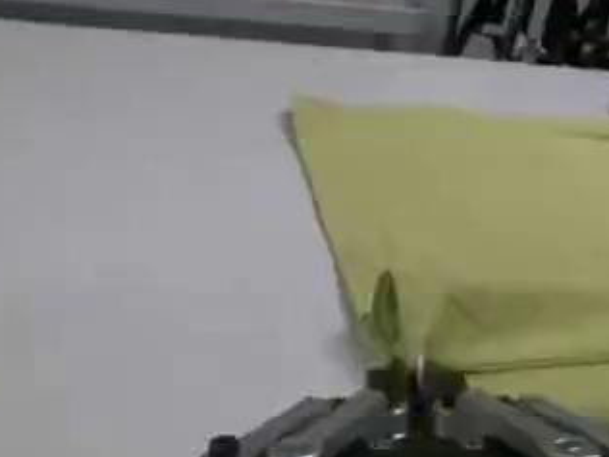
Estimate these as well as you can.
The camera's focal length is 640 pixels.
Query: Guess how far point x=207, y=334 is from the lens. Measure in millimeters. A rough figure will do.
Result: 247 mm
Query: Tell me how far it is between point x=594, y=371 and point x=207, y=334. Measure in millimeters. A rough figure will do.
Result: 151 mm
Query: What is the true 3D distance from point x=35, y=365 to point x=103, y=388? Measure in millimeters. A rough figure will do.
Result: 26 mm
